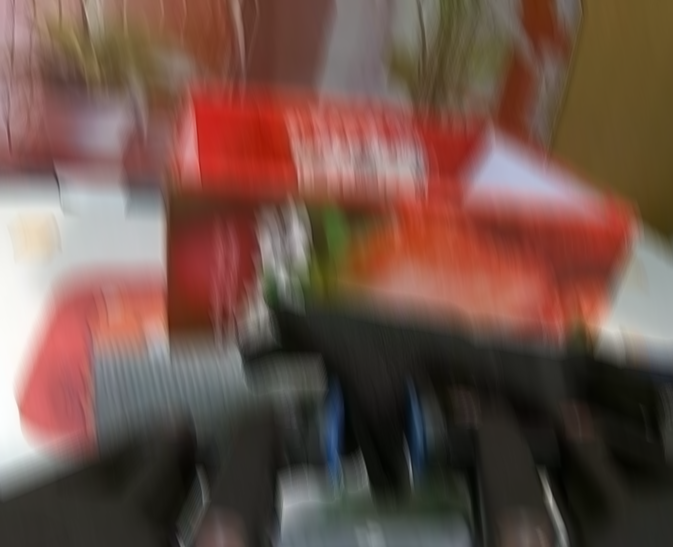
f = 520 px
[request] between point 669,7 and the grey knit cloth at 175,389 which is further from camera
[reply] point 669,7
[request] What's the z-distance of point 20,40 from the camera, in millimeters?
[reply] 584 mm
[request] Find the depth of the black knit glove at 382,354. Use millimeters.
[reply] 132 mm
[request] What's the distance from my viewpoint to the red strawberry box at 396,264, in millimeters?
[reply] 282 mm
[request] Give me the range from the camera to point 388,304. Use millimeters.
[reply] 295 mm
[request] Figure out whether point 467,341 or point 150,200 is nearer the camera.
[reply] point 467,341
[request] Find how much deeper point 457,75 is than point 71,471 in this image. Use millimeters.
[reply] 657 mm
